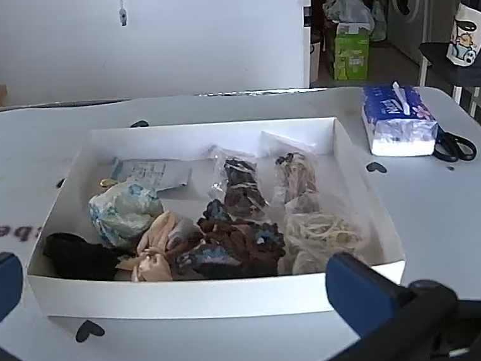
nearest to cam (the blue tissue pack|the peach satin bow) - The peach satin bow
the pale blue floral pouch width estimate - 7.3cm
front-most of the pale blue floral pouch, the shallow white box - The shallow white box
